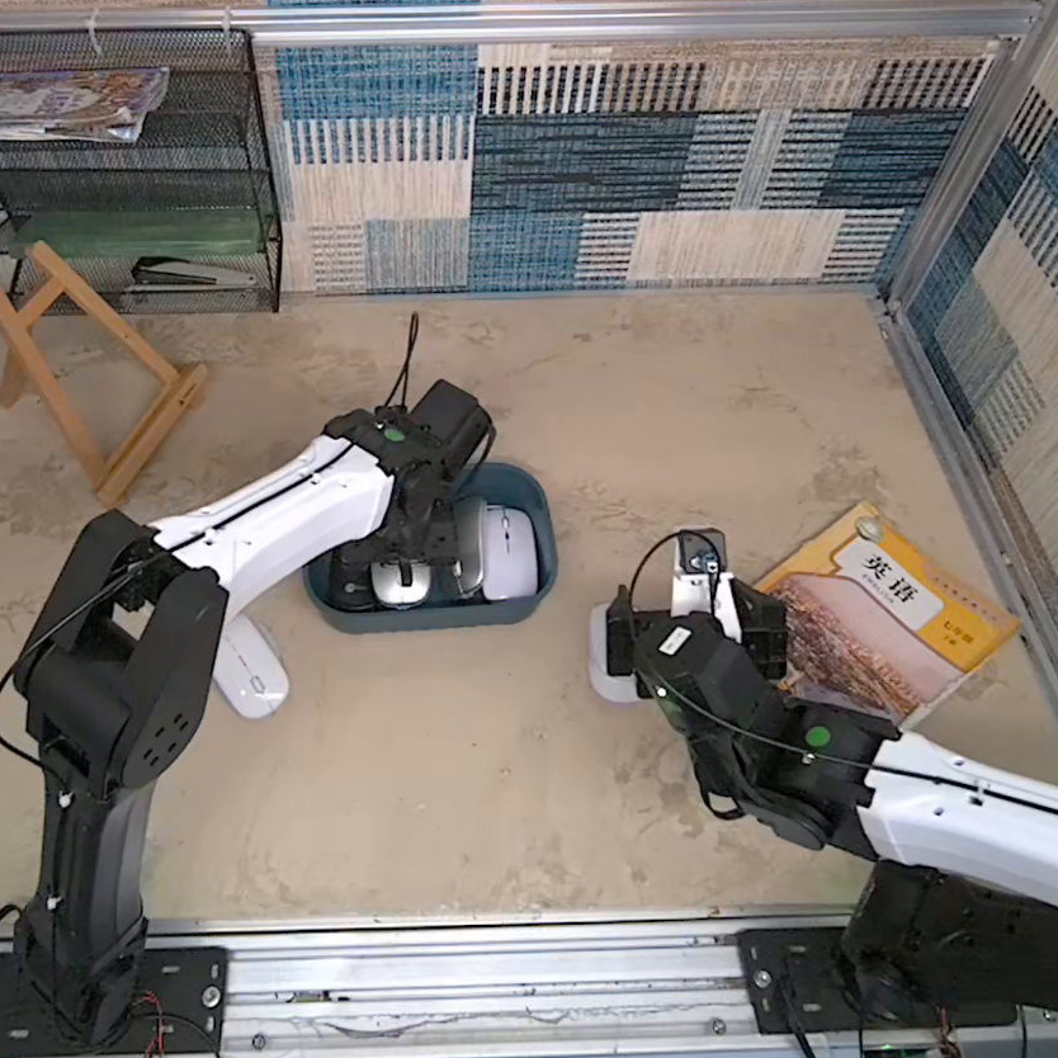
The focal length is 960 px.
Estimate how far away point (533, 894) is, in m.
0.800
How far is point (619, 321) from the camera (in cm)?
119.8
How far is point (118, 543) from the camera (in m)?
0.525
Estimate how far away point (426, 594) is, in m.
0.905
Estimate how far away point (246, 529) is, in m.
0.566
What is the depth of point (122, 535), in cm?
53.3
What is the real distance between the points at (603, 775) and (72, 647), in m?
0.534
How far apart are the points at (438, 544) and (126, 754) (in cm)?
38.7
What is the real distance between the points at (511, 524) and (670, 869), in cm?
34.1
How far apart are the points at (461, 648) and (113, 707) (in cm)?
48.4
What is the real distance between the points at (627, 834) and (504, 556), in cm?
27.2
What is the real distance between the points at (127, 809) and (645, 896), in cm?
46.3
